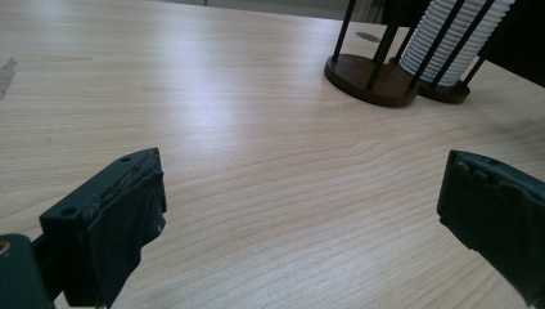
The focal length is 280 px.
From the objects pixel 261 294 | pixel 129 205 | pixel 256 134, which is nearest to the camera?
pixel 129 205

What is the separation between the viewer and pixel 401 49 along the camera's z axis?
367 mm

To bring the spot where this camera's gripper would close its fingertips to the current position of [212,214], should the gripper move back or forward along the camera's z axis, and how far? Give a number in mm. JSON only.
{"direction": "forward", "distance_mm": 32}

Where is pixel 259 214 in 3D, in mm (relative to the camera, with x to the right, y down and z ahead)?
(-7, 32, 152)

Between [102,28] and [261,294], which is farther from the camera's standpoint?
[102,28]

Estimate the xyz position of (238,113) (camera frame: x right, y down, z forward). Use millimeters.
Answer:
(-27, -32, 222)

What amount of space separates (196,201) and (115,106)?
0.10 meters

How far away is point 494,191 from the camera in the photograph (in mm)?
70

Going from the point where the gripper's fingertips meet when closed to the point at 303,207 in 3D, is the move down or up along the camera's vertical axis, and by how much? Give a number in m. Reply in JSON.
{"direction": "down", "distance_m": 0.023}

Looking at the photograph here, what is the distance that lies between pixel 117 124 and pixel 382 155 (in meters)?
0.19

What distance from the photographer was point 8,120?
165 millimetres

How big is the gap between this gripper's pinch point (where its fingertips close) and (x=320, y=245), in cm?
5.3

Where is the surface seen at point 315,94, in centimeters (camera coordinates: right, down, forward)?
(4.3, -5.9, 27.7)

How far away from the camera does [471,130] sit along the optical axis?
29.0cm

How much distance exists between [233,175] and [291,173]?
0.04m

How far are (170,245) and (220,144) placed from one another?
0.08 m

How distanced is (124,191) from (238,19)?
403 millimetres

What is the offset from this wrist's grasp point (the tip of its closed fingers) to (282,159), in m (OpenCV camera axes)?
(-0.003, -0.005, 0.077)

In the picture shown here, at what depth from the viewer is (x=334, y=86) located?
30.1 cm

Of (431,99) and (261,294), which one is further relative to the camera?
(431,99)

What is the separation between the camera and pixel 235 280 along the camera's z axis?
12.2 cm

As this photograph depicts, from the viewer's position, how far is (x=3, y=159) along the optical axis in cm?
14.4

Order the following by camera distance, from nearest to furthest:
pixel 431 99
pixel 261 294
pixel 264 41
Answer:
pixel 261 294
pixel 431 99
pixel 264 41

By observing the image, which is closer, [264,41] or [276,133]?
[276,133]

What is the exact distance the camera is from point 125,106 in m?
0.20

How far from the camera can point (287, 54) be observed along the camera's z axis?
345 mm

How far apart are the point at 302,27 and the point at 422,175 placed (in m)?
0.34
